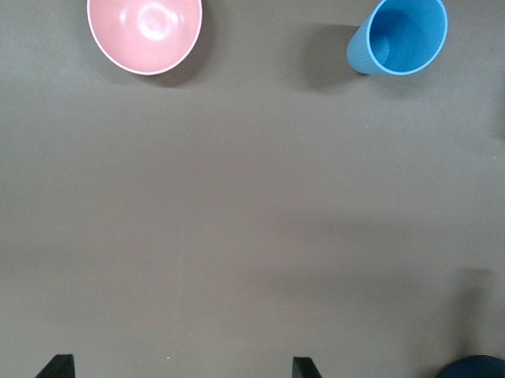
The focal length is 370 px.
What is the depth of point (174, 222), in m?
0.553
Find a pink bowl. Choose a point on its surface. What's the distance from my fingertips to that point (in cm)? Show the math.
Where the fingertips would meet: at (187, 365), depth ~ 16.4 cm
Pink bowl: at (146, 35), depth ~ 47.2 cm
Ahead = object depth - fingertip depth = 47.2 - 16.4 = 30.8 cm
Right of the fingertips ~ -7.3 cm
Down from the fingertips ~ -31.0 cm
Total distance = sqrt(ahead**2 + right**2 + down**2) = sqrt(30.8**2 + (-7.3)**2 + (-31.0)**2) = 44.3 cm
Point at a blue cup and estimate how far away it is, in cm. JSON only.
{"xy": [401, 37], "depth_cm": 44.7}
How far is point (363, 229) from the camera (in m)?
0.549
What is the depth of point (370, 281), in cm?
57.1
